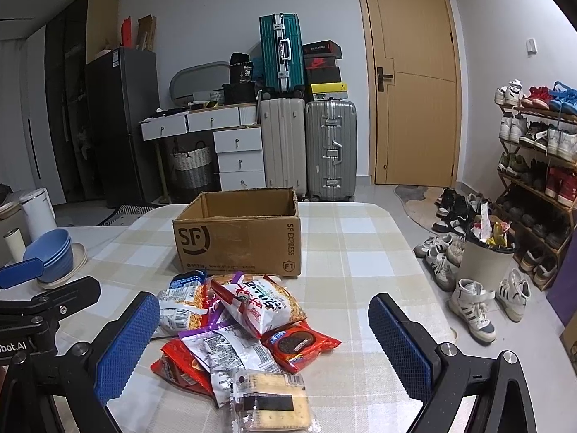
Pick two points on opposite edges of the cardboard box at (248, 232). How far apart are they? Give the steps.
Physical size ≈ 20.8 cm
Edges: (174, 232), (300, 232)
Size in pixels = 300 - 174 = 126 px
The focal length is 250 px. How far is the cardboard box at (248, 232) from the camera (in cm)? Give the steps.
Depth = focal length × physical size / size in pixels = 250 × 20.8 / 126 = 41.3 cm
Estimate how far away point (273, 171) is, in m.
1.901
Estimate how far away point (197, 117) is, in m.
1.794
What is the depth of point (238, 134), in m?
1.807
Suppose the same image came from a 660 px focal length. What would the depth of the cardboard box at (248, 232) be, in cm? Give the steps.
Depth = focal length × physical size / size in pixels = 660 × 20.8 / 126 = 109.0 cm
